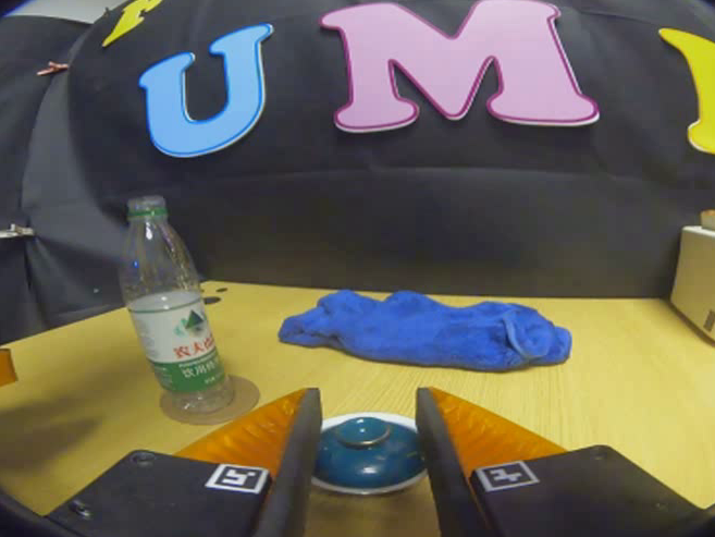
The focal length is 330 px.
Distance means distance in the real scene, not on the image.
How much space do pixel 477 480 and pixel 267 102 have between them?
0.56m

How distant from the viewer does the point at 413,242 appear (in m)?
0.49

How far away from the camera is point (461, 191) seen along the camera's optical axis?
0.43 meters

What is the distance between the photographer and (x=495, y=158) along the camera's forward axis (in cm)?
39.1

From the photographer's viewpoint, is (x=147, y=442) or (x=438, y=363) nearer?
(x=147, y=442)

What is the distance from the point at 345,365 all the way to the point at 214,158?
465 mm

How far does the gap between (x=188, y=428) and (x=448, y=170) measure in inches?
17.74

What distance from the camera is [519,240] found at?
0.43 meters

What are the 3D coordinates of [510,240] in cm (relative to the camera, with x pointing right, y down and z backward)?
(21.9, -4.9, -43.5)

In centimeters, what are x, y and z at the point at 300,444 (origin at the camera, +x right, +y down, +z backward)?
(-1.8, 6.3, -8.9)

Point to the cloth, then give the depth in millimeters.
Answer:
[430,329], 365 millimeters

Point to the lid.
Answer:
(369, 448)

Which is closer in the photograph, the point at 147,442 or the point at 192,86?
the point at 147,442

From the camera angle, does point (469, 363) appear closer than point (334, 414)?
No

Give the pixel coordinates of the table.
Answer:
(646, 390)

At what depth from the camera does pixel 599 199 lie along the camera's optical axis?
35.9 centimetres

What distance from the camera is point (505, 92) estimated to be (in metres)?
0.34

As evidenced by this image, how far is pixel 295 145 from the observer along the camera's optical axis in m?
0.47

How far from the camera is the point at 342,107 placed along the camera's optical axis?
0.42 meters

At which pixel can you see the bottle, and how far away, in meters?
[171,314], 0.200 meters

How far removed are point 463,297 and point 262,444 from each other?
0.45m
